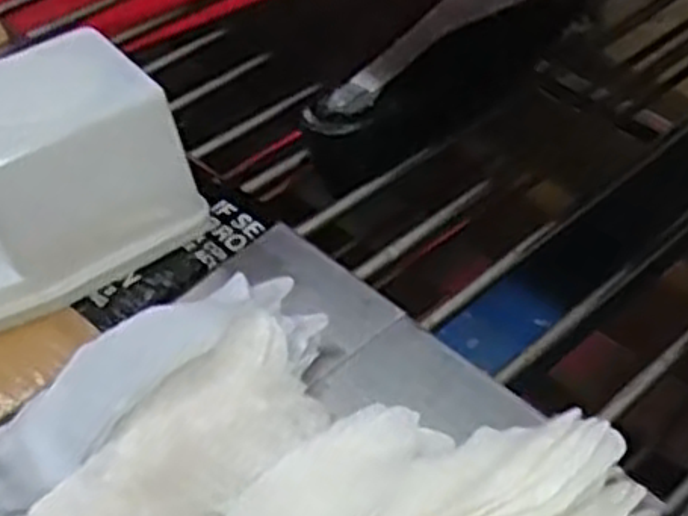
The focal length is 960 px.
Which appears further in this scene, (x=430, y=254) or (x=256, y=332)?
(x=430, y=254)

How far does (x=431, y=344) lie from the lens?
541 millimetres

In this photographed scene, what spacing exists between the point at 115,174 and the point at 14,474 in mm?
177

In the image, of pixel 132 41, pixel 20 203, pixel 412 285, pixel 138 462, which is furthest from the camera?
pixel 132 41

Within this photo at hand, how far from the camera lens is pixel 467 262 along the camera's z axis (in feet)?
2.114

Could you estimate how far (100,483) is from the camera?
0.472m

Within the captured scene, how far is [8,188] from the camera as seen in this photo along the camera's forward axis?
544 mm

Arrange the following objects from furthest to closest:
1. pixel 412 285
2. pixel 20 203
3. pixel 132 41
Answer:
1. pixel 132 41
2. pixel 412 285
3. pixel 20 203

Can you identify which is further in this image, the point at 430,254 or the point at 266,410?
the point at 430,254

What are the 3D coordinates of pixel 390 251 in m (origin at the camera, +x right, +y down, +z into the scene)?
(0.033, -0.004, 0.659)

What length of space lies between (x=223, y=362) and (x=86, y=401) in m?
0.068

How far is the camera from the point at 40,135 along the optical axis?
54.8 centimetres

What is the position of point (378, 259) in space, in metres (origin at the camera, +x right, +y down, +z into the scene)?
(0.024, 0.001, 0.652)

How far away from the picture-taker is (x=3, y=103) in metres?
0.561

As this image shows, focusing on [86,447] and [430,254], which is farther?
[430,254]

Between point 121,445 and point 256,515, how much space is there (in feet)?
0.255

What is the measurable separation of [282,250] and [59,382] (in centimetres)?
16.0

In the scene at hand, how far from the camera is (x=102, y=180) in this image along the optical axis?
1.862ft

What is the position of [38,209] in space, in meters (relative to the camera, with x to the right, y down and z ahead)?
(-0.164, -0.026, 0.557)

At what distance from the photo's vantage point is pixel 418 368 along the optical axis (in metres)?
0.531

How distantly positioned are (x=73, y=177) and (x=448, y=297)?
0.770 ft

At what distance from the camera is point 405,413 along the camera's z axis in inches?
18.83

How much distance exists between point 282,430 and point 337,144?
0.864 feet
